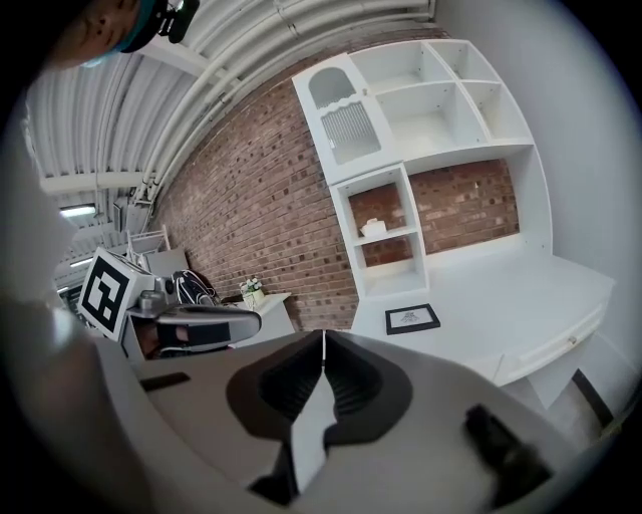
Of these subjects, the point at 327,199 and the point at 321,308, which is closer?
the point at 327,199

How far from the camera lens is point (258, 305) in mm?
992

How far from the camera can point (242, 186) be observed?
1093 mm

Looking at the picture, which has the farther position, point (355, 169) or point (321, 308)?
point (321, 308)

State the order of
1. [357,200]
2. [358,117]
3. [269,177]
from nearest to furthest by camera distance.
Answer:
[358,117]
[357,200]
[269,177]

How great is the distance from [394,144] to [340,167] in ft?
0.720

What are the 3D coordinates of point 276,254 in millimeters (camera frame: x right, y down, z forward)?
(-367, -18, 1119)

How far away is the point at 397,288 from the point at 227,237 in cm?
143.3

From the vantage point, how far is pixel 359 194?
0.833 meters

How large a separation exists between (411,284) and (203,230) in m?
1.940

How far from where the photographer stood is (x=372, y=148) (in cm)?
48.3

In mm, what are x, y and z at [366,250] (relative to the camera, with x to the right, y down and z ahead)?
(253, -38, 895)

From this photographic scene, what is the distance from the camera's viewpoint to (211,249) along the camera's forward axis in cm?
140.4

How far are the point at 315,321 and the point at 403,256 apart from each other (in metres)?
0.806

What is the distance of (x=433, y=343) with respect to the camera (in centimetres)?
29.5

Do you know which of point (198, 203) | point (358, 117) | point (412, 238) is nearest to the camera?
point (358, 117)

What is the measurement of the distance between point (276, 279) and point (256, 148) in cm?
106.3

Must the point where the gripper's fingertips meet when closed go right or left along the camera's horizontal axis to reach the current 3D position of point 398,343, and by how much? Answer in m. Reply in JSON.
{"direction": "right", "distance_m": 0.200}

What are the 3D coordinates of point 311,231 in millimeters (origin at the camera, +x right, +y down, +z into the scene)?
(-87, -167, 983)

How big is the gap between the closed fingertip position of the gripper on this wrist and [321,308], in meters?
1.045

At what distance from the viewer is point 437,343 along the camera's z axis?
0.289 m

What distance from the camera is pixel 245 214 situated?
3.741 feet

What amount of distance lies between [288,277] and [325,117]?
1.008m

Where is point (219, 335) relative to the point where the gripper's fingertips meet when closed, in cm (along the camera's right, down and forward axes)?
(-9.0, 2.0, 0.7)

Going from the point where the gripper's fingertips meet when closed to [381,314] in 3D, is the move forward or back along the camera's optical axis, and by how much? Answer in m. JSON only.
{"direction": "forward", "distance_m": 0.388}

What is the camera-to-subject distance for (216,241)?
52.99 inches

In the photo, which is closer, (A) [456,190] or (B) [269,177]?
(A) [456,190]
